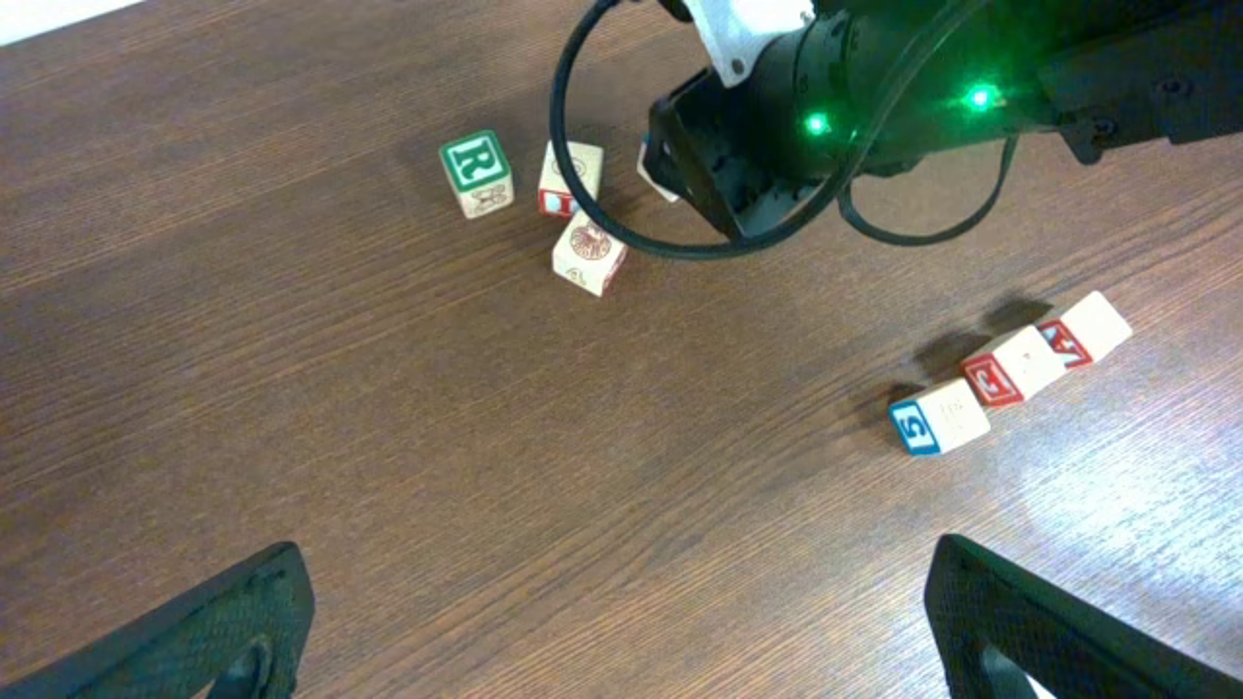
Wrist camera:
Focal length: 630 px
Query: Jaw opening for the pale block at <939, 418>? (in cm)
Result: 4.1 centimetres
